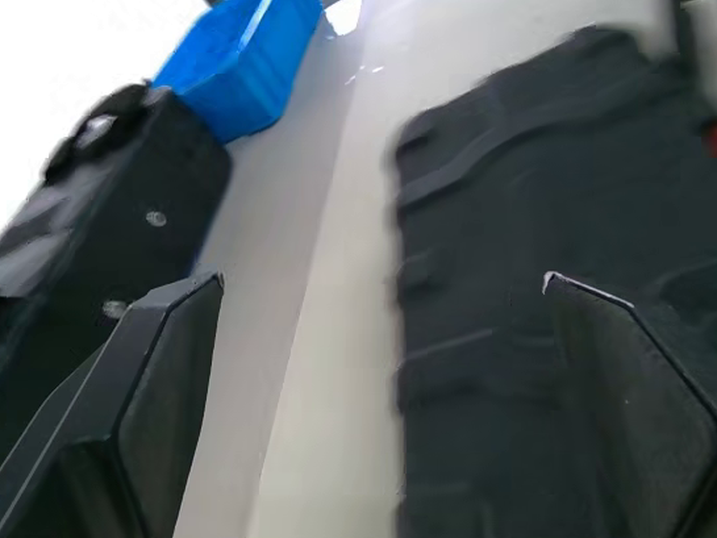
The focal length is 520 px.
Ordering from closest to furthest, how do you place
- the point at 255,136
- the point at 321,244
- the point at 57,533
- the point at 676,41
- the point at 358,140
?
the point at 57,533, the point at 676,41, the point at 321,244, the point at 358,140, the point at 255,136

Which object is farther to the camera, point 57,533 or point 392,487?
point 392,487

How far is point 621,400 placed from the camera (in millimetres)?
79

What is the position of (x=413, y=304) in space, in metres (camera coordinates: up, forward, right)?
(-0.018, 0.264, 0.028)

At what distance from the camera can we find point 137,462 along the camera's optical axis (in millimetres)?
63

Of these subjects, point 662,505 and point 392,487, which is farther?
point 392,487

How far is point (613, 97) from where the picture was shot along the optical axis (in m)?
0.271

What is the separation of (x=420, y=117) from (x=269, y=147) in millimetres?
212

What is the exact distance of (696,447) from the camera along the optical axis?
0.063m

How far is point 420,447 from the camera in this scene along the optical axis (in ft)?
0.706

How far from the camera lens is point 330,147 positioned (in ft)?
1.527

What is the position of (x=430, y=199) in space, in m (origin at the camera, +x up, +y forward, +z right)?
(0.041, 0.305, 0.042)

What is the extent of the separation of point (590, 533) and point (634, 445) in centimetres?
10.3

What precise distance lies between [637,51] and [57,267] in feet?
1.268

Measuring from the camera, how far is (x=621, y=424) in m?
0.080

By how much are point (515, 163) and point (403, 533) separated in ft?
0.621

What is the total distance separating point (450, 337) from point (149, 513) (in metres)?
0.186

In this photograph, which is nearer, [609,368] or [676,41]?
[609,368]

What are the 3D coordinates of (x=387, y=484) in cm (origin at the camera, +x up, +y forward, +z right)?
(-9.4, 22.7, 1.3)

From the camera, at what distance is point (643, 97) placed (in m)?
0.259

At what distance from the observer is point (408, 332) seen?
0.837 ft

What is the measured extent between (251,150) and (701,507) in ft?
1.783

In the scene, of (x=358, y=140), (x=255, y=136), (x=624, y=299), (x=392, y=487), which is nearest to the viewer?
(x=624, y=299)
